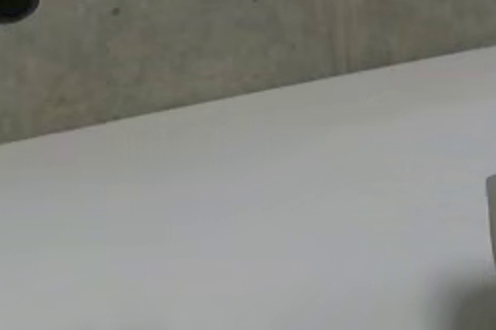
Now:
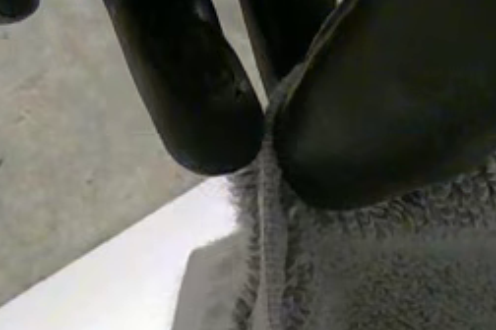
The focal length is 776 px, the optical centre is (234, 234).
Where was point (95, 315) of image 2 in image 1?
[144, 162]
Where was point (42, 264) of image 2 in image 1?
[120, 107]
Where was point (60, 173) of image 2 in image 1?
[160, 38]
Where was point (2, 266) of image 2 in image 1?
[88, 97]
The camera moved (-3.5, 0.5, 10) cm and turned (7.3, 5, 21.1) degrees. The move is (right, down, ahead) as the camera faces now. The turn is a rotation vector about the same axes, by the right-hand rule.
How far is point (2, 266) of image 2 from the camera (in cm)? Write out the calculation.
Match in image 1: (88, 97)
Lens distortion: small
With the camera's turn undone = (88, 97) rotated by (-7.3, -5, -21.1) degrees = (-3, 268)
Parallax in x = -3 − 2 = -5 px, too small to triangulate
Depth by eye ≈ 62.2 cm
